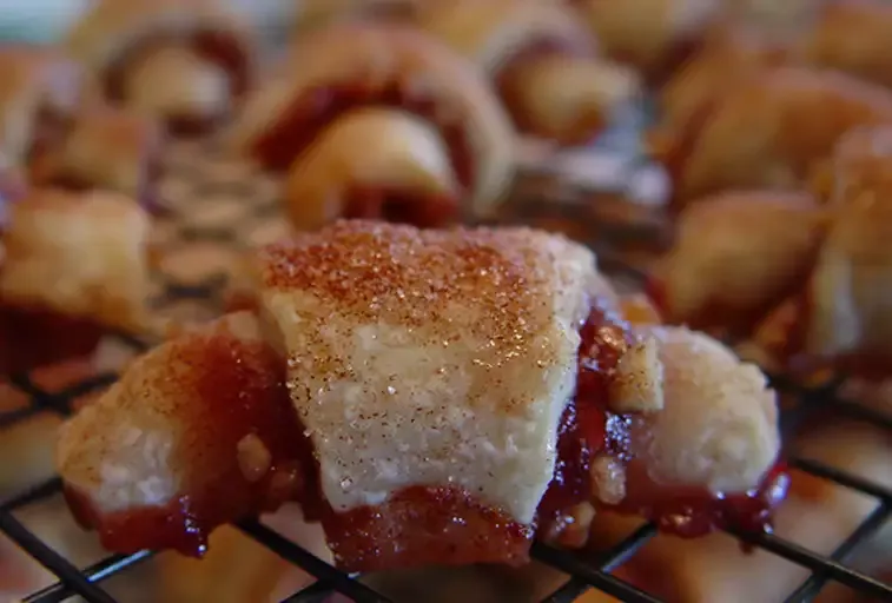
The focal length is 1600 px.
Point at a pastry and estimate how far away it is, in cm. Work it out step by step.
Pixel: (428, 410)
Endpoints: (68, 422), (770, 398)
Size in the image = √((770 − 68)² + (422 − 398)²) = 702 px
True size ≈ 5.8 cm
Depth = focal length × true size / size in the image = 1600 × 5.8 / 702 = 13.2 cm
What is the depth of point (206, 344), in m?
0.14
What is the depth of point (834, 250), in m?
0.16
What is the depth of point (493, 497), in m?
0.13
